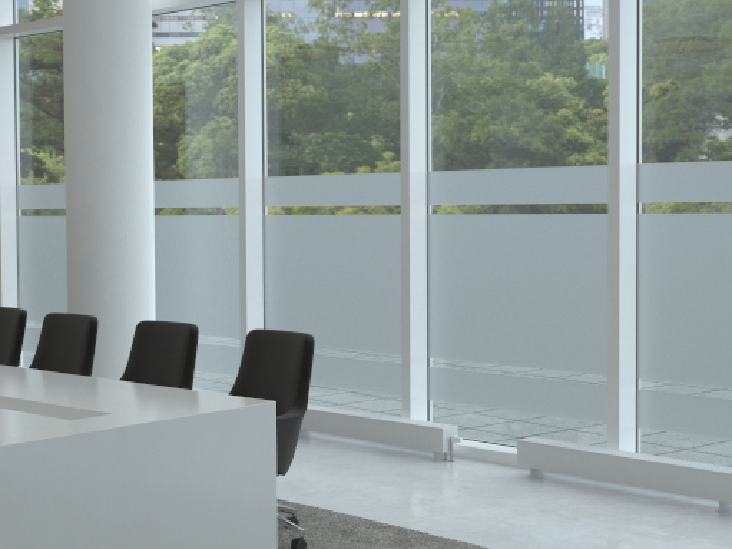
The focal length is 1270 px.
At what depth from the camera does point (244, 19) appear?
362 inches

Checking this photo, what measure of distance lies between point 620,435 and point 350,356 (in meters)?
2.31

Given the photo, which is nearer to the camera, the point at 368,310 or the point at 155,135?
the point at 368,310

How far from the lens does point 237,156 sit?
9558mm

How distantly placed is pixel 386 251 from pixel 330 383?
108 centimetres

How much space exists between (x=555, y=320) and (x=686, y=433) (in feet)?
3.49

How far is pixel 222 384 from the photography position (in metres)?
9.77

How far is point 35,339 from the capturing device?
11365 millimetres

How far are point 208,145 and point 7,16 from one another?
287cm

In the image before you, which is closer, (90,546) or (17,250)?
(90,546)

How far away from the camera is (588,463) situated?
7.04 m

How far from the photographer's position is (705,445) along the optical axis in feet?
22.8

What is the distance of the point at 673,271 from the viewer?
23.1ft

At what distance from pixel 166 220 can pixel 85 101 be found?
1.27 meters

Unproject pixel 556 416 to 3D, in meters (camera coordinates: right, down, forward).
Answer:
(1.14, 0.85, 7.64)

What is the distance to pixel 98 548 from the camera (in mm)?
4684

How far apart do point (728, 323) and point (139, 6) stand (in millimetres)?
4988

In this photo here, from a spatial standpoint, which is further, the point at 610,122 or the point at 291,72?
the point at 291,72

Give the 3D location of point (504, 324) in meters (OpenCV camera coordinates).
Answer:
(0.86, 0.31, 7.89)

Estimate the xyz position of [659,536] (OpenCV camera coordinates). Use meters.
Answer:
(1.38, 1.23, 6.00)

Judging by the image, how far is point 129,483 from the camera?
15.7ft

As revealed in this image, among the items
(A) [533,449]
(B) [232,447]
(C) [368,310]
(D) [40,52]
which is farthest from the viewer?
(D) [40,52]

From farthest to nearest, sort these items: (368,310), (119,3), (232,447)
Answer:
(119,3)
(368,310)
(232,447)
